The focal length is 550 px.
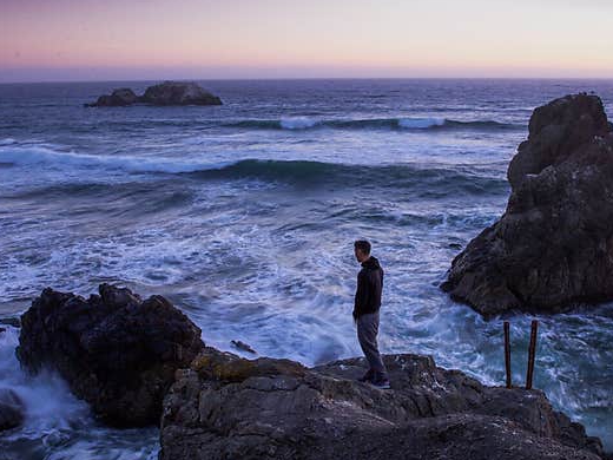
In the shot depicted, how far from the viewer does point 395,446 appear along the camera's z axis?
5782 millimetres

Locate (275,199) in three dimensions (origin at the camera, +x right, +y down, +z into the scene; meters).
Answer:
(-1.53, -1.55, 28.47)

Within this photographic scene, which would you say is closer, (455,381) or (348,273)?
(455,381)

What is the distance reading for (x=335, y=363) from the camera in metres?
8.93

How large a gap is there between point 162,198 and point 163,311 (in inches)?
737

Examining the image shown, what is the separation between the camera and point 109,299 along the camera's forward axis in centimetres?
1154

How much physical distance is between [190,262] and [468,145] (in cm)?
3262

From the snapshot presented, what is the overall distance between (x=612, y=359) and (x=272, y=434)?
9.30m

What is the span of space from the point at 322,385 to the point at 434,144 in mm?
41102

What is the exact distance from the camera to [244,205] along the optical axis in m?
27.3

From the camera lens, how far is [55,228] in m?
23.6

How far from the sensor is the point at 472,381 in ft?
27.3

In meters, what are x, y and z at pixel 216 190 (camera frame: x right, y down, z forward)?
(-4.91, -2.21, 31.20)

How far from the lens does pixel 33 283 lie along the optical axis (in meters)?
17.0

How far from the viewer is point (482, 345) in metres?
12.8

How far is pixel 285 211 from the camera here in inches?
1019

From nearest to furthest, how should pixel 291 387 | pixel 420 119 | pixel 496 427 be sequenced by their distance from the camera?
pixel 496 427, pixel 291 387, pixel 420 119

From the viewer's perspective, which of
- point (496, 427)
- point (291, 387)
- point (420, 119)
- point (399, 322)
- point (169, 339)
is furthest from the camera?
point (420, 119)

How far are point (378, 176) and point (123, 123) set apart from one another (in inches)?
1791

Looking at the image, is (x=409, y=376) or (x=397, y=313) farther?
(x=397, y=313)

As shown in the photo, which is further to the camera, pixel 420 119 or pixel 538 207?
pixel 420 119

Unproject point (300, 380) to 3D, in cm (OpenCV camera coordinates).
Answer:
(-7, 197, 729)

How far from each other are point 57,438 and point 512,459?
319 inches
